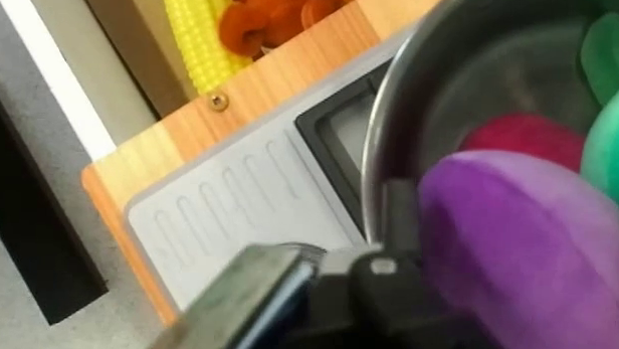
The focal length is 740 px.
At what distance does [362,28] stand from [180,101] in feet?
0.476

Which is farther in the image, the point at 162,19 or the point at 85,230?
the point at 85,230

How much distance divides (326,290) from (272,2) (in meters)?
0.246

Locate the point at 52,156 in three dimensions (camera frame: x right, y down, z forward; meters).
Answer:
(-0.315, -0.024, 0.980)

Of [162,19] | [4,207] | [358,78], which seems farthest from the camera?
[4,207]

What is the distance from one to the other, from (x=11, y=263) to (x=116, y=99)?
0.704 metres

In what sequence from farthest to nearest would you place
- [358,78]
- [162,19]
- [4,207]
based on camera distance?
[4,207] → [162,19] → [358,78]

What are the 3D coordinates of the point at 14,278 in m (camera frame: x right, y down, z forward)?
(-0.361, 0.128, 0.991)

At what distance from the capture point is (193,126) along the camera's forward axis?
29.2 centimetres

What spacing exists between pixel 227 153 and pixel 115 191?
0.156 ft

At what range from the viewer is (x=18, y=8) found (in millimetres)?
338

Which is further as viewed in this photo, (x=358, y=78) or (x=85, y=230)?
(x=85, y=230)

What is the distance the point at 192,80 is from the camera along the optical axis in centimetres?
37.3

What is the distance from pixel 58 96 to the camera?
33.3cm

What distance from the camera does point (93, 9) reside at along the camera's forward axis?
1.344 ft

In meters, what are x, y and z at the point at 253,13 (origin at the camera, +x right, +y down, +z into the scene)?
(-0.025, -0.074, 0.346)

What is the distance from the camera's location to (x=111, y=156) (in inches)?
11.68

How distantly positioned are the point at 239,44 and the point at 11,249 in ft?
2.296

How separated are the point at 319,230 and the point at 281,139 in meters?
0.037

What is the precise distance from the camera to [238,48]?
35.4 cm

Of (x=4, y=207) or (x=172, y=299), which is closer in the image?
(x=172, y=299)

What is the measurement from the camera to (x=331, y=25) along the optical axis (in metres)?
0.283

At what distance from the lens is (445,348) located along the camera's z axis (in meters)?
0.093
